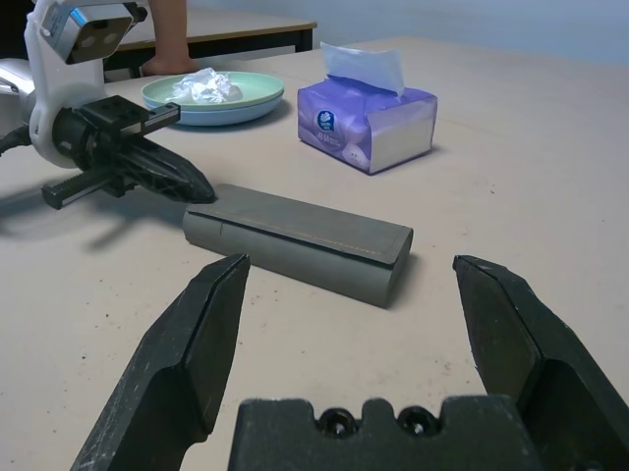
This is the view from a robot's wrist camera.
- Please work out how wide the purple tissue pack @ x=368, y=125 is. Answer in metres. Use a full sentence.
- The purple tissue pack @ x=368, y=125 has a width of 0.146m.
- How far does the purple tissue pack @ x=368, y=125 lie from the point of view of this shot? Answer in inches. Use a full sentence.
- From the viewpoint of this photo, the purple tissue pack @ x=368, y=125 is 13.9in away.
